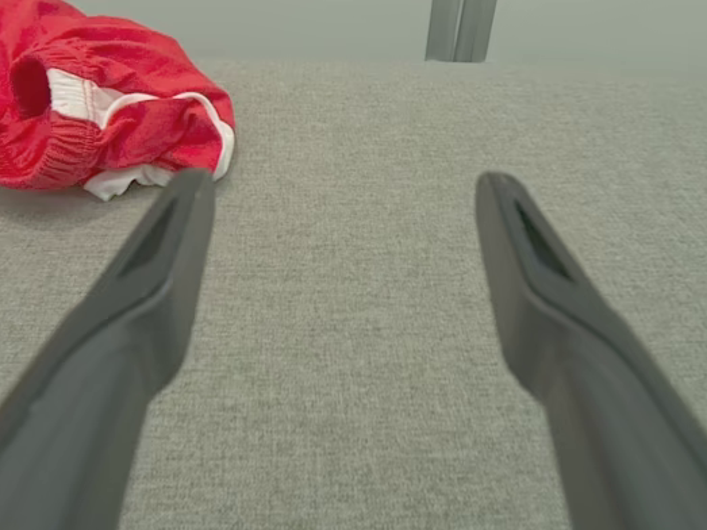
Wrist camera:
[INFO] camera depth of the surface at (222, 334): 24.7 cm.
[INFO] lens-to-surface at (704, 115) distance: 40.7 cm.
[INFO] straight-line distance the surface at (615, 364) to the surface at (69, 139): 24.5 cm.
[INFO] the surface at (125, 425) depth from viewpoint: 7.4 cm.
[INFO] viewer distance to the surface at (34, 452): 6.4 cm.
